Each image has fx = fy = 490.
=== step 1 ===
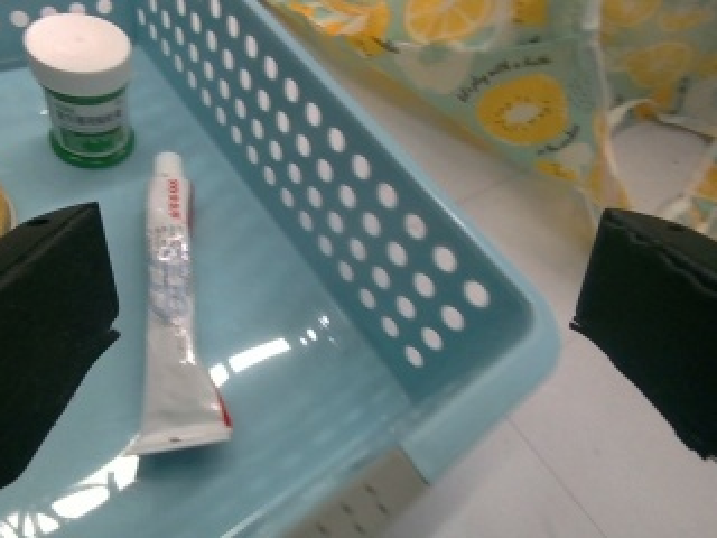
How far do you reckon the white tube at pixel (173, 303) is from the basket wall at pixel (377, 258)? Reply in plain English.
The distance of the white tube at pixel (173, 303) from the basket wall at pixel (377, 258) is about 77 mm.
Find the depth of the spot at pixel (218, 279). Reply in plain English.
Measured from the camera, the spot at pixel (218, 279) is 208 mm away.
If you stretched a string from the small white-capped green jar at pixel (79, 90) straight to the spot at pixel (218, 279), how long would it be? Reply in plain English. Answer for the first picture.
As the crow flies, the small white-capped green jar at pixel (79, 90) to the spot at pixel (218, 279) is 94 mm.
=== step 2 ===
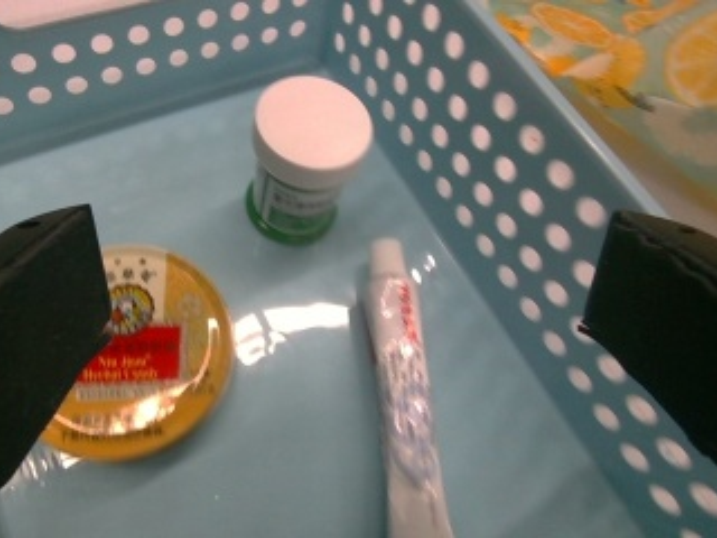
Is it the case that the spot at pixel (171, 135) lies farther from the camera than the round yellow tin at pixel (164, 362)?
yes
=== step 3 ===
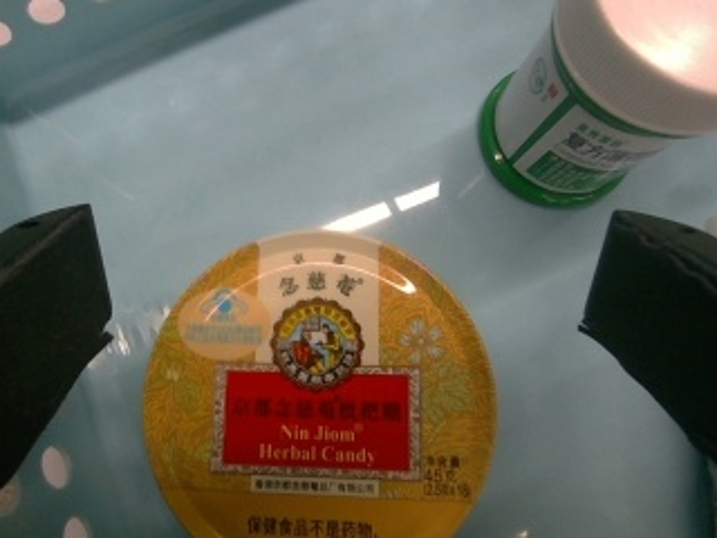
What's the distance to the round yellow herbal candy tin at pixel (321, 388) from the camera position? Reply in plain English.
Judging by eye, the round yellow herbal candy tin at pixel (321, 388) is 95 mm from the camera.
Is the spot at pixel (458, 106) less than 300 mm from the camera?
yes
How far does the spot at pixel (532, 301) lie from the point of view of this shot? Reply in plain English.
Judging by eye, the spot at pixel (532, 301) is 124 mm from the camera.
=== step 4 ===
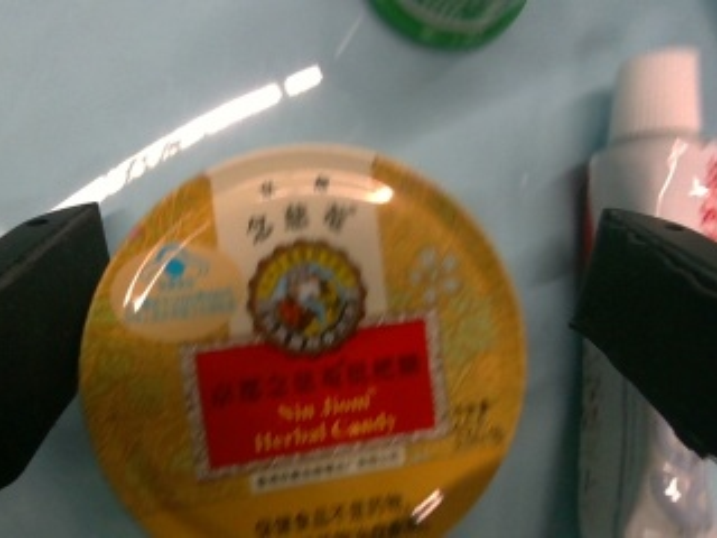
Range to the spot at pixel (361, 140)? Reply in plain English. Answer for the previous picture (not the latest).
The camera is separated from the spot at pixel (361, 140) by 131 mm.
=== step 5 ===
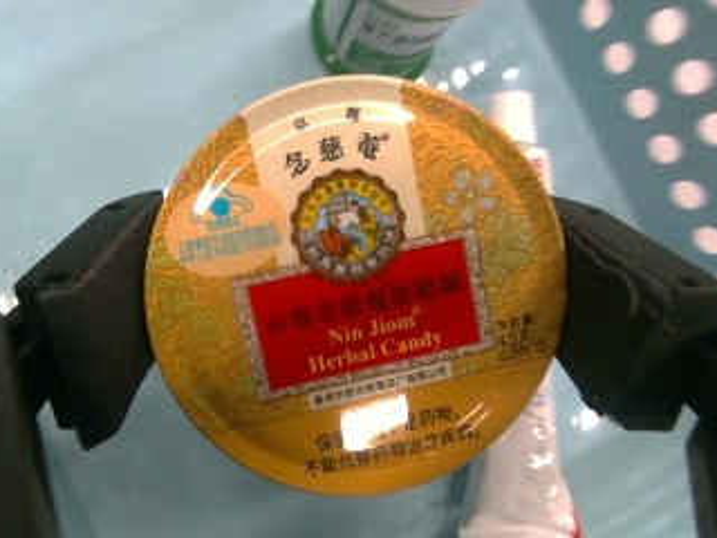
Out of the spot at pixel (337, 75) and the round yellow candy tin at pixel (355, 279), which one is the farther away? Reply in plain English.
As for the spot at pixel (337, 75) and the round yellow candy tin at pixel (355, 279), the farther away is the spot at pixel (337, 75).
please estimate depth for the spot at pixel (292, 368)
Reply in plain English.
In camera coordinates, the spot at pixel (292, 368) has a depth of 77 mm.
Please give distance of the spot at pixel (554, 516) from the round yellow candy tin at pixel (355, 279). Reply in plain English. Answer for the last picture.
Measured in 3D, the distance from the spot at pixel (554, 516) to the round yellow candy tin at pixel (355, 279) is 103 mm.
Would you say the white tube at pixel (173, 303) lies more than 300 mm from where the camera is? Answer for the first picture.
no
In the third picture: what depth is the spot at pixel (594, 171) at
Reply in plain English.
The range from the camera to the spot at pixel (594, 171) is 110 mm.
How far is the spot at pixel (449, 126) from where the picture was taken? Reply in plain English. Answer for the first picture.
The spot at pixel (449, 126) appears at a camera distance of 316 mm.
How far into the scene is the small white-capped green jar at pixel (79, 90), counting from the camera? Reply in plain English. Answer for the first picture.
The z-distance from the camera to the small white-capped green jar at pixel (79, 90) is 184 mm.
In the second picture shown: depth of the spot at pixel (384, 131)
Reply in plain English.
The estimated depth of the spot at pixel (384, 131) from the camera is 226 mm.
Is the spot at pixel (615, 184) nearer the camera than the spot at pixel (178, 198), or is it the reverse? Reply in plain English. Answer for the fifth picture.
The spot at pixel (615, 184) and the spot at pixel (178, 198) differ in depth, and the closer of them is the spot at pixel (178, 198).
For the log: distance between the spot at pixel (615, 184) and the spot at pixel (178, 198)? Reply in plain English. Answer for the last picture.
The segment joining the spot at pixel (615, 184) and the spot at pixel (178, 198) has a length of 147 mm.
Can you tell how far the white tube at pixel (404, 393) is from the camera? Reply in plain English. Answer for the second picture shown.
The white tube at pixel (404, 393) lies at roughly 164 mm from the camera.
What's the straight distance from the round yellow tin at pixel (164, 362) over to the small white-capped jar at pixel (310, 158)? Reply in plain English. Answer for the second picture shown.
The small white-capped jar at pixel (310, 158) lies at a distance from the round yellow tin at pixel (164, 362) of about 80 mm.
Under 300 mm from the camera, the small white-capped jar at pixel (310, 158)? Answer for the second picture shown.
yes
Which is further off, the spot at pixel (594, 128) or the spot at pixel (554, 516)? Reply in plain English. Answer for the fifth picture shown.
As for the spot at pixel (594, 128) and the spot at pixel (554, 516), the farther away is the spot at pixel (594, 128).
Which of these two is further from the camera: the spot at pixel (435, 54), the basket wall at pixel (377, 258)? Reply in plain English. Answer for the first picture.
Seen from the camera, of the spot at pixel (435, 54) and the basket wall at pixel (377, 258) the further one is the spot at pixel (435, 54).
